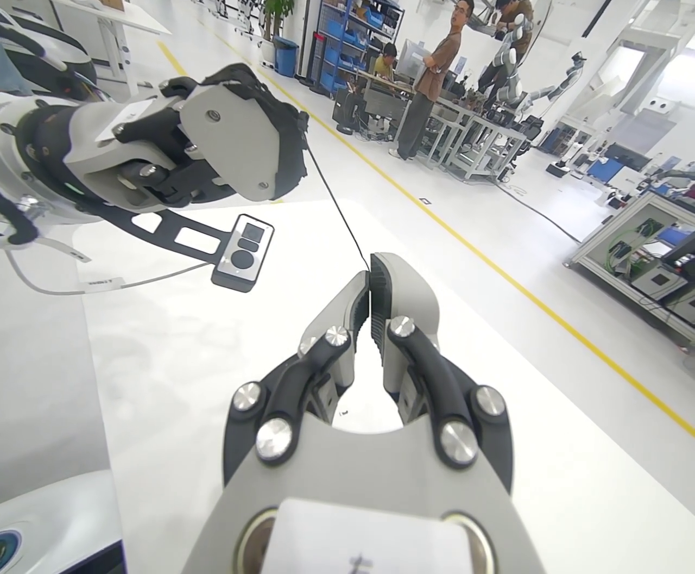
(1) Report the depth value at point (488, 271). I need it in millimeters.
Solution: 2093 millimeters
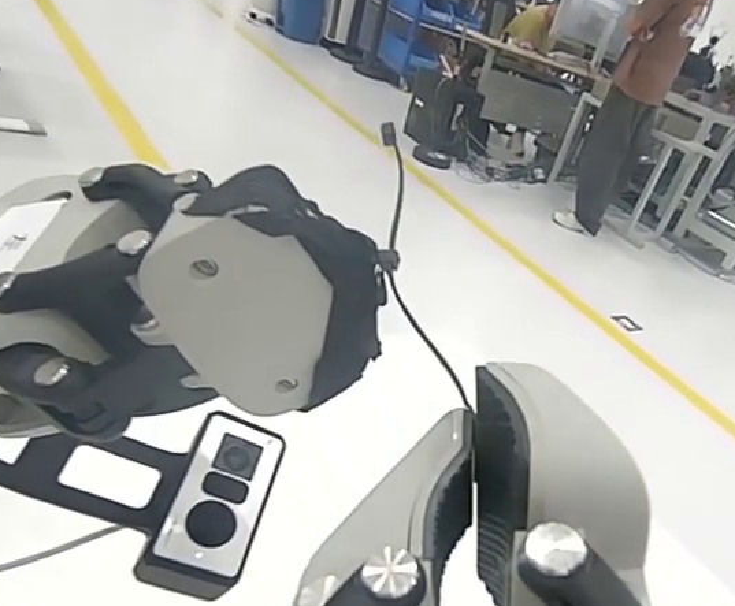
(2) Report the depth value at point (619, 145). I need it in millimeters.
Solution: 3390 millimeters
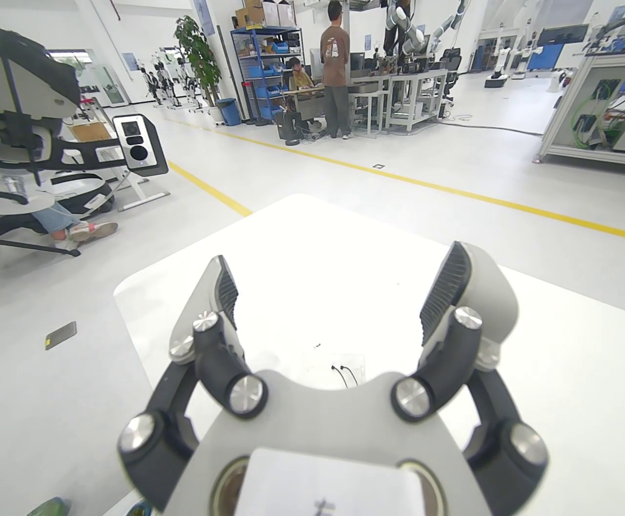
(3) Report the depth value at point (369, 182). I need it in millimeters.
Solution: 2381 millimeters
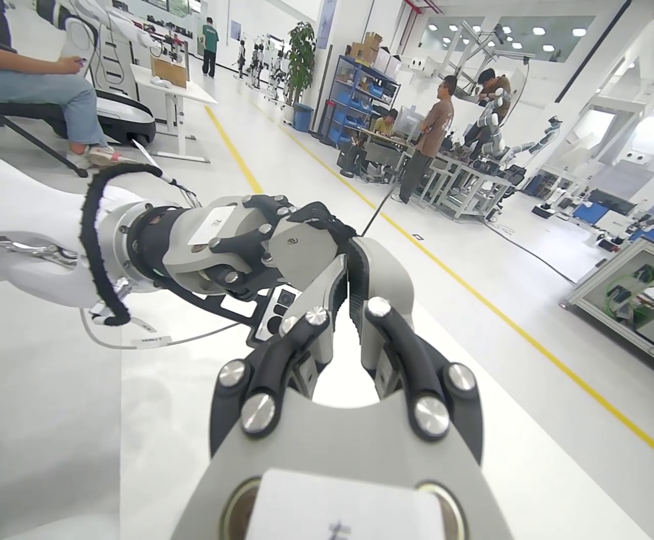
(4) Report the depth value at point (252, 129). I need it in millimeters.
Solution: 3973 millimeters
